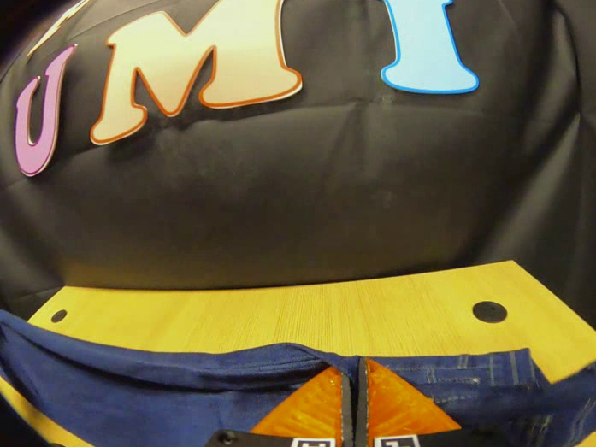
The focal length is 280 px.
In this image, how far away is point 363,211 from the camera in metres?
0.429

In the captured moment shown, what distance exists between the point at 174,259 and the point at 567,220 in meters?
0.874

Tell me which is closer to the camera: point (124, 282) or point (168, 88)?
point (168, 88)

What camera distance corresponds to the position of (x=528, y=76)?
0.329 m

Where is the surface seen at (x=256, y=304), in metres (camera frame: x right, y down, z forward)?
(-0.074, 0.153, 0.447)

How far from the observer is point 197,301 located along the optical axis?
475 millimetres

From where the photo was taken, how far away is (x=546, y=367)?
0.179 metres

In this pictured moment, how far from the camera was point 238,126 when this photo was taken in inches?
15.06

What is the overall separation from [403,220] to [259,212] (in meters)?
0.236

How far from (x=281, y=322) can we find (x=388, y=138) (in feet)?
1.166

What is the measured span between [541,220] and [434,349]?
18.36 inches

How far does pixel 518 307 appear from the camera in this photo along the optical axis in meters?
0.303

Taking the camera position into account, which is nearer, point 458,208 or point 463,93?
point 463,93

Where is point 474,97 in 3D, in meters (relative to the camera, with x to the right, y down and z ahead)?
(0.288, -0.259, 0.362)

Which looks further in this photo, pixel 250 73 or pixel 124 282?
pixel 124 282

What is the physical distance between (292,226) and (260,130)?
17.7 centimetres

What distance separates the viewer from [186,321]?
417 millimetres

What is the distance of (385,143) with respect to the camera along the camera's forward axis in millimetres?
390

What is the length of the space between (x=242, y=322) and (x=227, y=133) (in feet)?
1.062

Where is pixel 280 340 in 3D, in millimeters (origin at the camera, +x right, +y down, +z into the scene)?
(-30, 180, 350)

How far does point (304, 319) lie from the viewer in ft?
1.288
